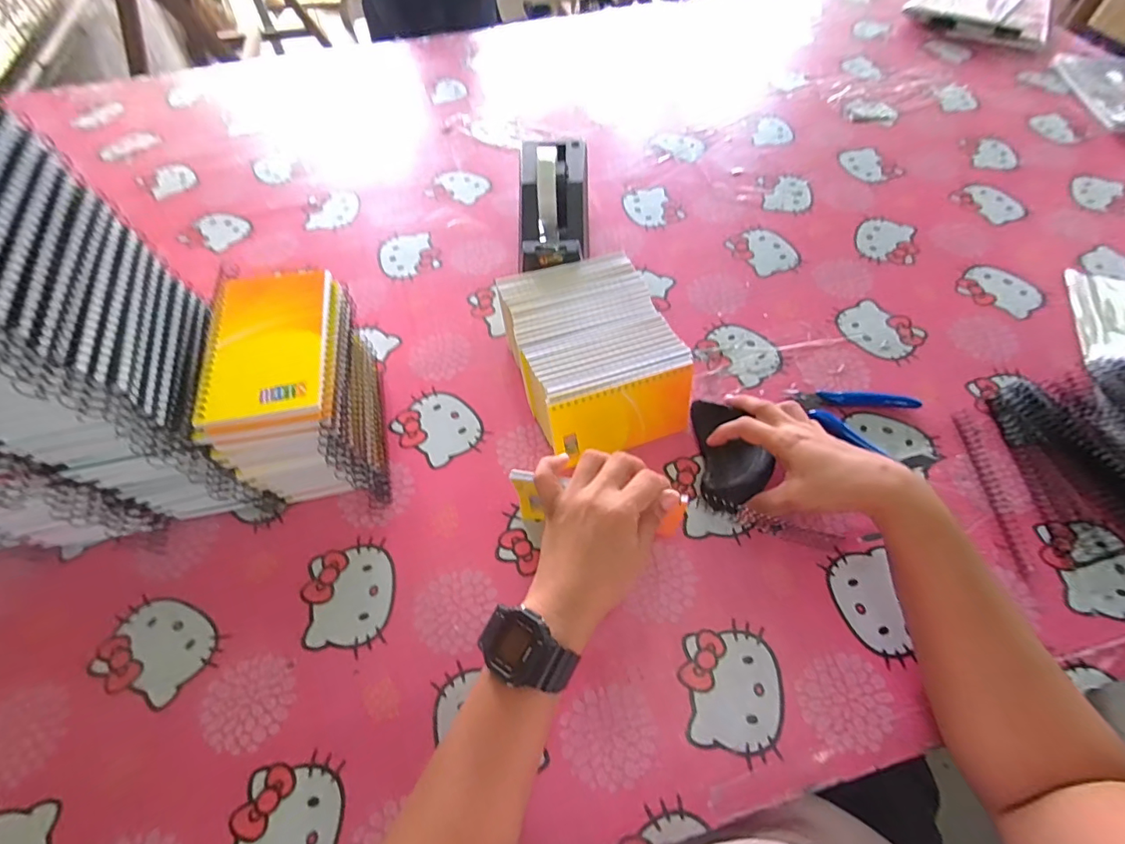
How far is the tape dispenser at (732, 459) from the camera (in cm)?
44.1
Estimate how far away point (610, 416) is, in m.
0.438
